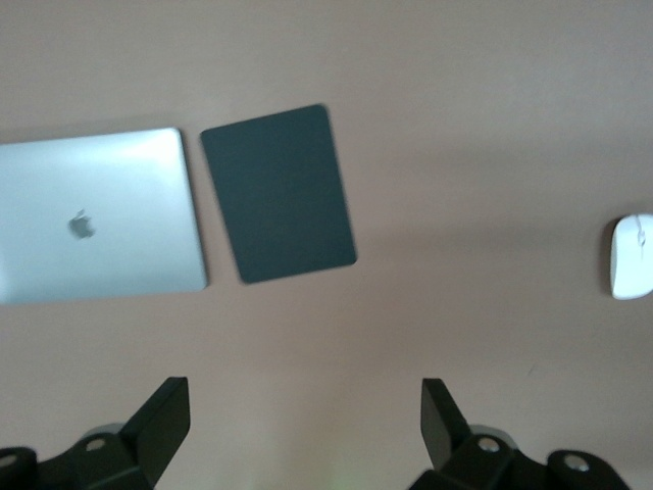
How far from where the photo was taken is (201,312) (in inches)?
21.85

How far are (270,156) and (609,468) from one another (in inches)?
17.88

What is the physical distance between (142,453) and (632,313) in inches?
25.39

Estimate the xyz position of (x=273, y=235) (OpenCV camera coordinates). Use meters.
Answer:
(-0.073, -0.019, 0.522)

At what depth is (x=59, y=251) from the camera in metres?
0.53

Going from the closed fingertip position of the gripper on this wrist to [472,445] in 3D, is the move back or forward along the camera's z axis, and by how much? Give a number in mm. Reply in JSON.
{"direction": "back", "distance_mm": 58}

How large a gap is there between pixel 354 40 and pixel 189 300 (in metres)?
0.40

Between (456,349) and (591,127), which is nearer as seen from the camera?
(591,127)

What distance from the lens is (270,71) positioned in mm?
468

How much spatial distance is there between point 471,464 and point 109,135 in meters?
0.53

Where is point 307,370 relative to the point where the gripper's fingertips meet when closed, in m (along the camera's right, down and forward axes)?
(-0.022, 0.114, 0.413)

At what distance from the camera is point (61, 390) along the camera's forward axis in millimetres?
594

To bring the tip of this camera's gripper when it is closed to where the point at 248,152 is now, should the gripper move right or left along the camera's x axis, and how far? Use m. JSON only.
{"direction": "left", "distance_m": 0.091}

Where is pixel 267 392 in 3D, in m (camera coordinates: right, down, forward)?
(-0.092, 0.214, 0.589)

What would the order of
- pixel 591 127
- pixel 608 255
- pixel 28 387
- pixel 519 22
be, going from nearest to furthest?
1. pixel 519 22
2. pixel 591 127
3. pixel 608 255
4. pixel 28 387

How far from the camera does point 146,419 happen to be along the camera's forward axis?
0.12 metres

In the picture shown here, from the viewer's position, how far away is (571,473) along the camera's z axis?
0.304 feet

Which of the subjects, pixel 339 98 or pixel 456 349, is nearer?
pixel 339 98

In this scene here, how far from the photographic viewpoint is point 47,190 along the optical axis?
50.2cm

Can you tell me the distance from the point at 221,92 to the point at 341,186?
18.3 cm

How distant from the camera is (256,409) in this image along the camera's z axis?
1.962ft

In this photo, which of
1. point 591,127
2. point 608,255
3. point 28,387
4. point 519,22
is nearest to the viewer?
point 519,22

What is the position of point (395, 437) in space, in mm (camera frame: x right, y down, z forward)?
(102, 291, 609)

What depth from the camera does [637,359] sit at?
567mm

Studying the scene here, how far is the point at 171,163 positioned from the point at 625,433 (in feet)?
2.51

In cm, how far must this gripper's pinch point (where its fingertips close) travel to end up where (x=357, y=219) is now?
36.8

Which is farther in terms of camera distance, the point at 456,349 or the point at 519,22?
the point at 456,349
